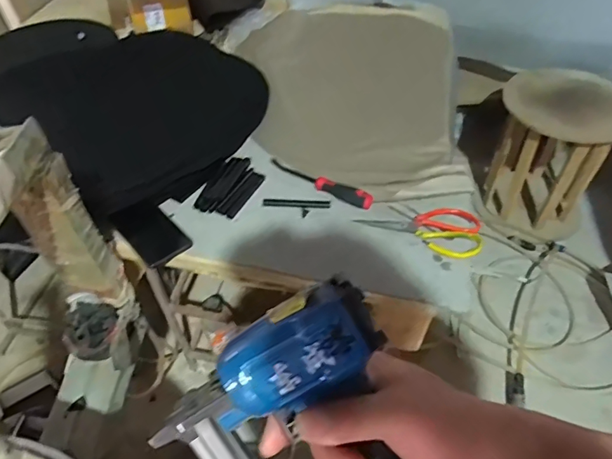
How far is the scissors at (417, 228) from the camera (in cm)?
77.7
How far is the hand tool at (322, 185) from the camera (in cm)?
83.1
